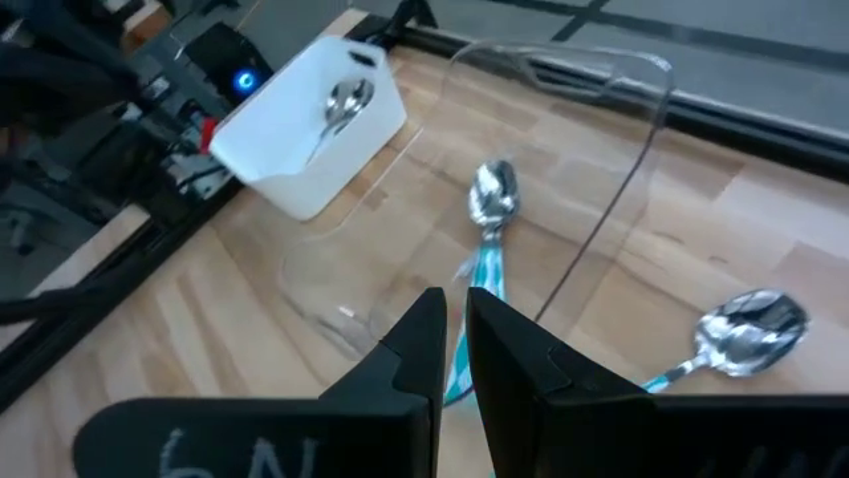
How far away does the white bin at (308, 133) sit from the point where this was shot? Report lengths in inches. Roughly 22.0 in.
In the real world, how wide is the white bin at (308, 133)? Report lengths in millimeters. Roughly 198 mm.
